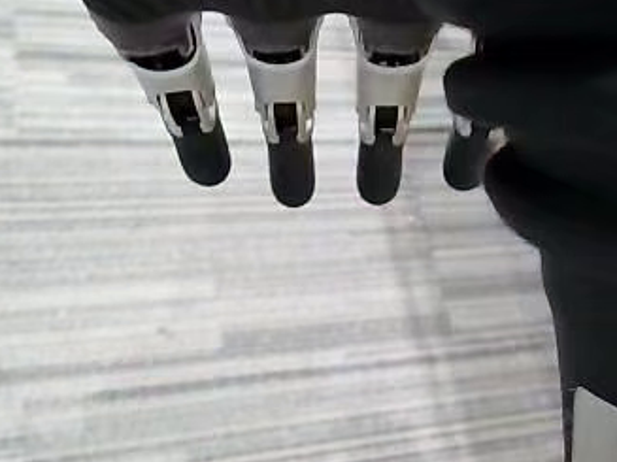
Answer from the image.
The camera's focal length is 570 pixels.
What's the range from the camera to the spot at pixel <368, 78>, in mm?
That's 137 millimeters.
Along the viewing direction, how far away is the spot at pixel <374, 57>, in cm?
It's about 12.6 centimeters away.
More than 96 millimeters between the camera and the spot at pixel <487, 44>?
no
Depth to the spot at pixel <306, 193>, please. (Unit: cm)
I'd say 18.8 centimeters.
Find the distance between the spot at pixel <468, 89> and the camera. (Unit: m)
Roughly 0.057 meters.
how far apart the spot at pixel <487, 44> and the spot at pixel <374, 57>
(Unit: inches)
About 2.9 inches, straight-line.
